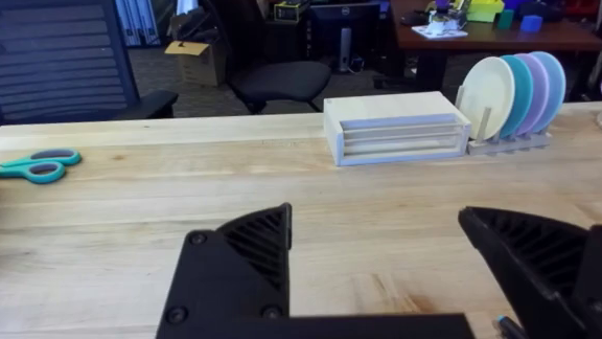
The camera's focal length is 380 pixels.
Check whether the white slotted rack at (395, 128) lies at a greater depth than pixel (397, 14). True or false? -> False.
I'm checking: pixel (82, 91) further than 71 in from the camera? True or false? -> False.
Based on this photo, what's the distance between pixel (403, 144) and the white slotted rack at (395, 128)? I need it in inches. -> My estimate is 1.1 in.
distance pixel (158, 100) and pixel (397, 14)
I need it in inches. -> Straight line: 42.5 in.
Say how far pixel (306, 69) is from pixel (82, 91). I need it in inches. -> The distance is about 42.0 in.
